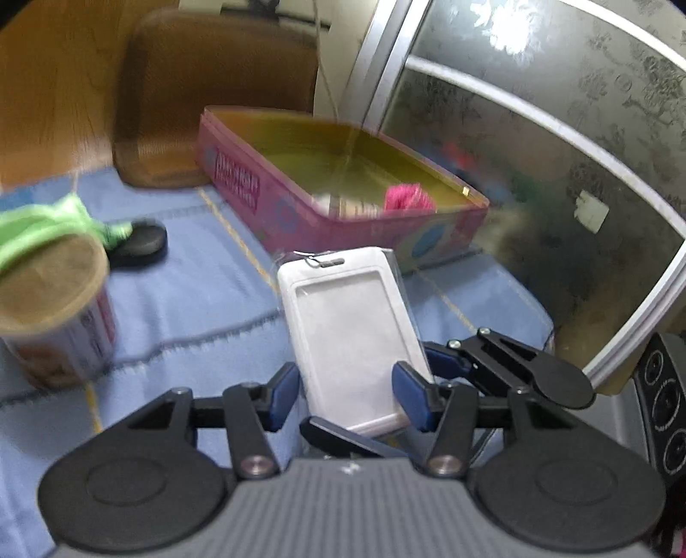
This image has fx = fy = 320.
| true distance the tin seen at (x=343, y=223) to the case seen at (x=352, y=339) (cm) | 9.7 |
| pixel (x=175, y=150) depth (from camera) (cm) | 37.7 |
| the blue bench seen at (x=193, y=301) depth estimate (cm) | 20.0 |
| the case seen at (x=352, y=339) or the tin seen at (x=343, y=223) in front | case |
| farther object (pixel (x=498, y=312) | pixel (x=82, y=276)) | pixel (x=498, y=312) |
| deeper of pixel (x=511, y=204) and pixel (x=433, y=212) | pixel (x=511, y=204) |
| sensor-to-pixel (x=358, y=281) distance (cm) | 15.0 |
